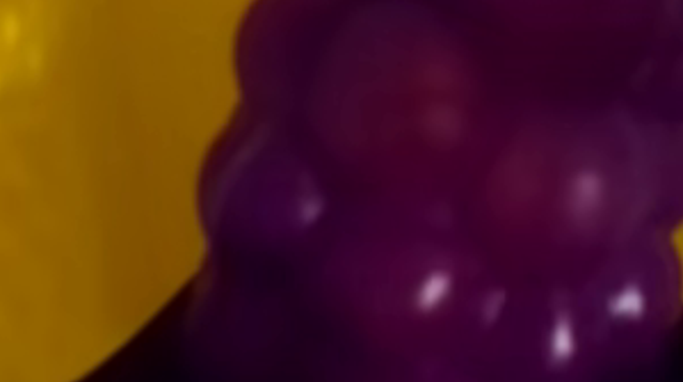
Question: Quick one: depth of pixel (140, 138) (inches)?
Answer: Pixel (140, 138) sits about 9.9 inches away.

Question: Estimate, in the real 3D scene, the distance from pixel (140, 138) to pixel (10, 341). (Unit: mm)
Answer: Just about 75 millimeters.

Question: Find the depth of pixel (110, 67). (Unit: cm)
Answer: Its depth is about 24.8 centimeters.

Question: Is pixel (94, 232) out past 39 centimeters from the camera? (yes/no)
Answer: no

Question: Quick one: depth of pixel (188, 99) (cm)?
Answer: Close to 25.1 centimeters.

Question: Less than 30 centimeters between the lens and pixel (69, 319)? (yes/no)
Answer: yes

